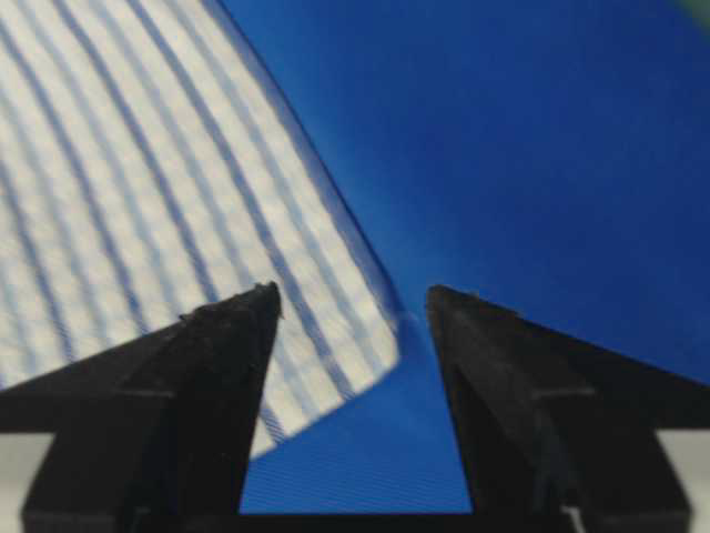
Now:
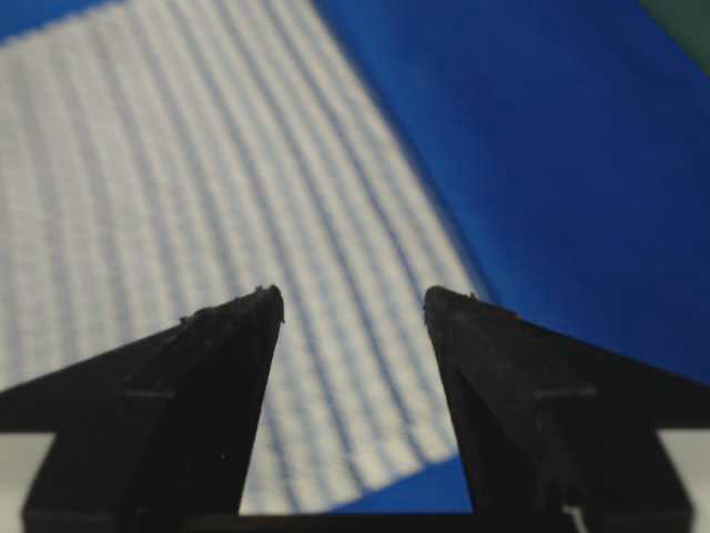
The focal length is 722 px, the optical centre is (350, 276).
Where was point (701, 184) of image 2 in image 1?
[597, 70]
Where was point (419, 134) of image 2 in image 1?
[258, 35]
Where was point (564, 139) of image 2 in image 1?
[434, 25]
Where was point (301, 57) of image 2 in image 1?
out of view
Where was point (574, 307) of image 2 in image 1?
[455, 242]
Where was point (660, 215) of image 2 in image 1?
[551, 115]
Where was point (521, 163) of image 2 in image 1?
[385, 62]
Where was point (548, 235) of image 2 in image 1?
[421, 154]
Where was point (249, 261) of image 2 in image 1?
[58, 225]
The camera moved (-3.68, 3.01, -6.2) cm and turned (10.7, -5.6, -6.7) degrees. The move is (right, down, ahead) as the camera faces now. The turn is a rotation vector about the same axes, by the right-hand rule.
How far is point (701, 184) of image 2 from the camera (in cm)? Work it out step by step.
Same point in image 1: (597, 70)
Lens distortion: small
Without the rotation = (597, 70) rotated by (-10.7, 5.6, 6.7) degrees = (685, 239)
Parallax in y = 239 - 184 = 55 px
Pixels from centre = 239 - 276 = -37 px
Depth = (focal length · move down - pixels from centre · move ahead) / parallax = (722 · 3.01 - (-37) · (-6.2)) / 55 = (2173.22 - 229.4) / 55 = 1943.82 / 55 = 35.3 cm
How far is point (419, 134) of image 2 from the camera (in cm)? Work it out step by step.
Same point in image 1: (258, 35)
Lens distortion: small
Without the rotation = (258, 35) rotated by (-10.7, 5.6, 6.7) degrees = (351, 174)
Parallax in x = 351 - 419 = -68 px
Pixels from centre = 351 - 350 = 1 px
Depth = (focal length · move right - pixels from centre · move ahead) / parallax = (722 · (-3.68) - 1 · (-6.2)) / (-68) = (-2656.96 - (-6.2)) / (-68) = -2650.76 / (-68) = 39.0 cm
